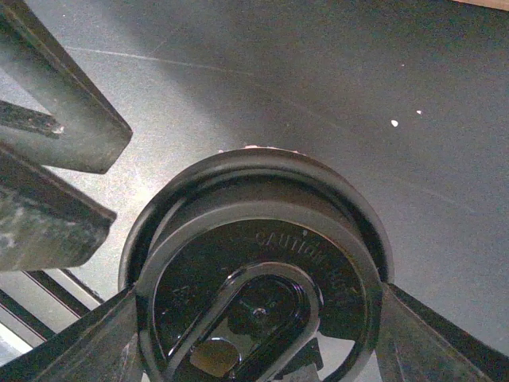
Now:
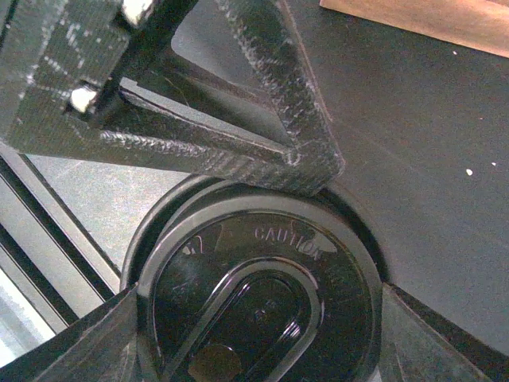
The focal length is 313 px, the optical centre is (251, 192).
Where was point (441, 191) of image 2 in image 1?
[369, 146]
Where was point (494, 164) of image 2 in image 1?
[419, 112]
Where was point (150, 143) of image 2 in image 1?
out of view
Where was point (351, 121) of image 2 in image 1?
[268, 84]
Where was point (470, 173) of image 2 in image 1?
[395, 124]
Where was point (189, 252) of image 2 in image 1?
moved
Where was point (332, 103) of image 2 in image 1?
[246, 68]
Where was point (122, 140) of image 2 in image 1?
out of view
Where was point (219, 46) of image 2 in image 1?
[119, 21]
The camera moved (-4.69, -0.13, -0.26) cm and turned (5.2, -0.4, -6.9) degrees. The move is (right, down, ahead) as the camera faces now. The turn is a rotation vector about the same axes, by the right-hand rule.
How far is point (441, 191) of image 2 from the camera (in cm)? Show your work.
Match in image 1: (369, 146)
Lens distortion: small
With the camera's turn undone = (369, 146) rotated by (-5.2, 0.4, 6.9) degrees = (374, 189)
Parallax in x = 374 - 441 = -67 px
Pixels from centre = 374 - 251 = 123 px
Depth = (focal length * move right - pixels from centre * move ahead) / parallax = (313 * (-4.69) - 123 * (-0.26)) / (-67) = (-1467.97 - (-31.98)) / (-67) = -1435.99 / (-67) = 21.4 cm
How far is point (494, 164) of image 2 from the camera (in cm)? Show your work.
Match in image 1: (419, 112)
Lens distortion: small
With the camera's turn undone = (419, 112) rotated by (-5.2, 0.4, 6.9) degrees = (426, 162)
Parallax in x = 426 - 494 = -68 px
Pixels from centre = 426 - 251 = 175 px
Depth = (focal length * move right - pixels from centre * move ahead) / parallax = (313 * (-4.69) - 175 * (-0.26)) / (-68) = (-1467.97 - (-45.5)) / (-68) = -1422.47 / (-68) = 20.9 cm
